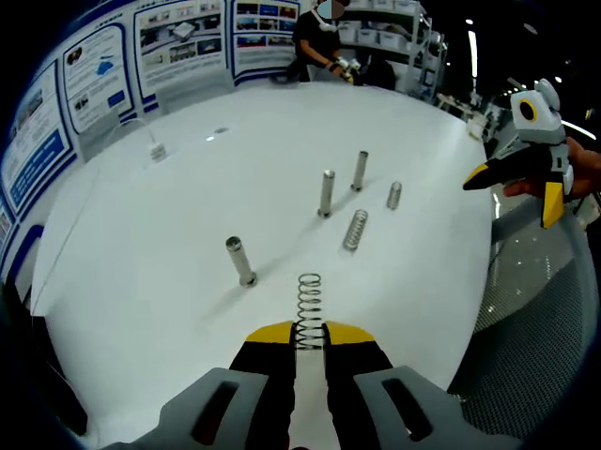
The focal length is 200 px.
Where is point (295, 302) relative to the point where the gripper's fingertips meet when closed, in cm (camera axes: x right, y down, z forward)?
(-1.2, 0.5, 5.1)

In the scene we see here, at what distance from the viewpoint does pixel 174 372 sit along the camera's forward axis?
111 mm

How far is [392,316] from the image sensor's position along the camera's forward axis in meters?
0.157

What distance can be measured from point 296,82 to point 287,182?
91.4 centimetres

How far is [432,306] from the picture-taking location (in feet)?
0.527

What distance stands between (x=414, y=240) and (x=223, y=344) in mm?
232

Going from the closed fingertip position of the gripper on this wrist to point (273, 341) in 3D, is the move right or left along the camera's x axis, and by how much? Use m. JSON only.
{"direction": "left", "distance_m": 0.018}

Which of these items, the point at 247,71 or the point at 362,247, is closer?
the point at 362,247

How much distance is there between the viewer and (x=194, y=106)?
698mm

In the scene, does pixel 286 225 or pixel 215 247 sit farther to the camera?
pixel 286 225

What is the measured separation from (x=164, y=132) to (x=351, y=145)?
0.578 meters

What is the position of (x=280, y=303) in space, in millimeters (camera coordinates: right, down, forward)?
(-21, 65, 166)

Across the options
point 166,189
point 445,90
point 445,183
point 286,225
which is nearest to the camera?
point 286,225

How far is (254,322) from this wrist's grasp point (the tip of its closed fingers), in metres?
0.062

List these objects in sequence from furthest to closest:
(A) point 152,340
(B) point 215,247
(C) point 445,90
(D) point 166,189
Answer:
(C) point 445,90, (D) point 166,189, (B) point 215,247, (A) point 152,340

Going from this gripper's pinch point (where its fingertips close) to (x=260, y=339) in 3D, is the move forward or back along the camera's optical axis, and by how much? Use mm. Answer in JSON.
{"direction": "back", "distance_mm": 33}

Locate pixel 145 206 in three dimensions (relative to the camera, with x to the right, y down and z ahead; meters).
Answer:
(-0.254, -0.036, 0.241)

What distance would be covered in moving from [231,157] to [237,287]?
252 mm

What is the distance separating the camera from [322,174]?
0.294m

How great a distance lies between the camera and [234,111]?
1.821 feet

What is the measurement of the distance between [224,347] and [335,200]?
21.2cm

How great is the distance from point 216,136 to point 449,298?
1.725 feet

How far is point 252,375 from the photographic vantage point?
2.15 inches

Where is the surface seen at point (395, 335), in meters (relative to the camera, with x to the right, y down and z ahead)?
(0.080, 0.093, 0.145)

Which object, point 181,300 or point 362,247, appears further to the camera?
point 362,247

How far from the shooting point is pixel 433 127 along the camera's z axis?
1.975 ft

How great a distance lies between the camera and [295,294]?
17.1 centimetres
